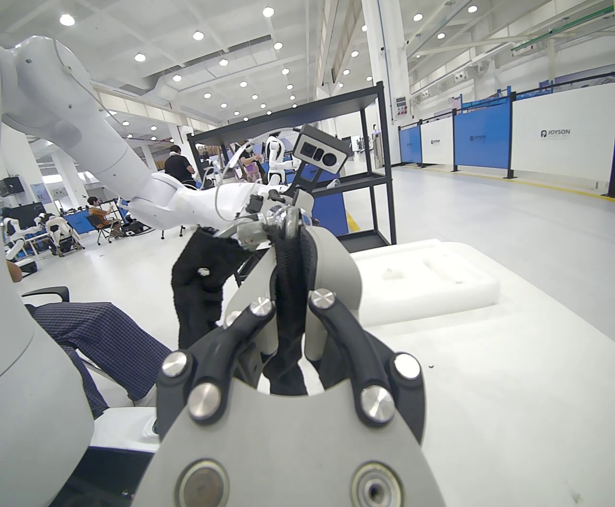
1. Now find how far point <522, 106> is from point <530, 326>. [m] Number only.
3.711
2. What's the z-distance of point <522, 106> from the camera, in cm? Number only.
251.2
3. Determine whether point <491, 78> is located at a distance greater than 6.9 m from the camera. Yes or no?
no
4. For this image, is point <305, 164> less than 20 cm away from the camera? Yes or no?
no
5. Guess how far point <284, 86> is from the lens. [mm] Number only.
5359
